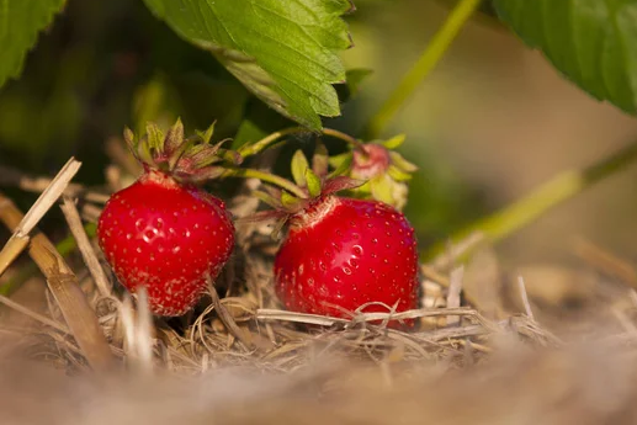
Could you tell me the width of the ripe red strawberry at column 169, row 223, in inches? Around 1.0 inches, I'd say.
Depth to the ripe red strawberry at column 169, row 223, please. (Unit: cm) It's roughly 25.6 centimetres from the lens.
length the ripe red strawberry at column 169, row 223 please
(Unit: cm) Somewhere around 3.8 centimetres.
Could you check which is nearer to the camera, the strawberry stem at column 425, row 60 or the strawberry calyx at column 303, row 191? The strawberry calyx is nearer.
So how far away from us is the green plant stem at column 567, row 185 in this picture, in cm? Depth: 35.4 centimetres.
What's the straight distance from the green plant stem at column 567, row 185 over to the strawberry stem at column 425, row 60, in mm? Looks like 56 millimetres.
